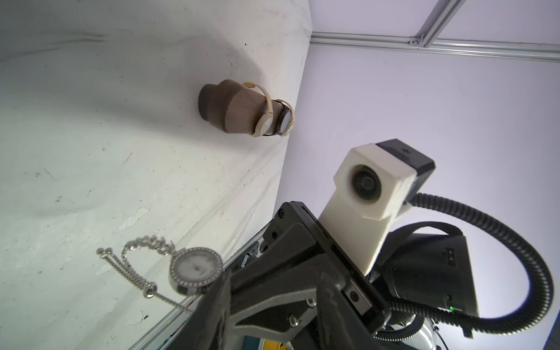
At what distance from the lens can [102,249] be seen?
18.8 centimetres

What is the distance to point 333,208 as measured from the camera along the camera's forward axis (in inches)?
5.67

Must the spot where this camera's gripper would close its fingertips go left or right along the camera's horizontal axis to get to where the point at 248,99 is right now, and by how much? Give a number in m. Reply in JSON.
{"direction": "left", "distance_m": 0.029}

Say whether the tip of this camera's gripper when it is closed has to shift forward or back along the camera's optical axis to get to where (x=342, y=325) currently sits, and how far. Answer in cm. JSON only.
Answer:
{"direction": "back", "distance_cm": 2.8}

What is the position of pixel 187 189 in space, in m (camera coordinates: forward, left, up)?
(0.284, 0.126, -0.023)

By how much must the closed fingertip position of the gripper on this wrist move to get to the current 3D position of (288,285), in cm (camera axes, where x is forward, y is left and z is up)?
(1.6, -0.7, -1.0)

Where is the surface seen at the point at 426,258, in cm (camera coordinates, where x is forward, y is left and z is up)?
(16.4, -12.6, -6.7)

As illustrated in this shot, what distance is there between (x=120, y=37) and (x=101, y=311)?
0.248 metres

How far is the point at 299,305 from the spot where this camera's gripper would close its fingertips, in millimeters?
50

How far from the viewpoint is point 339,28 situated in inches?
28.55

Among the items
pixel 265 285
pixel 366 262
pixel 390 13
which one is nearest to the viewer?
pixel 265 285

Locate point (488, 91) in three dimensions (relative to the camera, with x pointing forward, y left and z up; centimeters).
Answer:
(64.1, -70.1, 24.8)

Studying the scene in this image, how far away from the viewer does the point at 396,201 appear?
4.09 inches

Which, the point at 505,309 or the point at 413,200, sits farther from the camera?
the point at 505,309

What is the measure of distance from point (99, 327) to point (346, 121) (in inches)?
32.12

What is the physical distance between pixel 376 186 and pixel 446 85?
0.835 meters

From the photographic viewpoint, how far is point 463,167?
66.8cm

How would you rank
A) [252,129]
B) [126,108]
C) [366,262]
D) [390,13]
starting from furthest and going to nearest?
[390,13]
[252,129]
[126,108]
[366,262]

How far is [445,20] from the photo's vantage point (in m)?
0.544

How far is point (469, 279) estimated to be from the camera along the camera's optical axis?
14.4 cm

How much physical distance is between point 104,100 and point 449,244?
0.308 metres

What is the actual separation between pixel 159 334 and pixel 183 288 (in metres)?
0.303

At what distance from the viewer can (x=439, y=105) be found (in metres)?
0.683

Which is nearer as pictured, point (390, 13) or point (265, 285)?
point (265, 285)

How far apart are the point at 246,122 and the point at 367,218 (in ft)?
0.550

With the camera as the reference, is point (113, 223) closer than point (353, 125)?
Yes

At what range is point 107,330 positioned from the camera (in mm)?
213
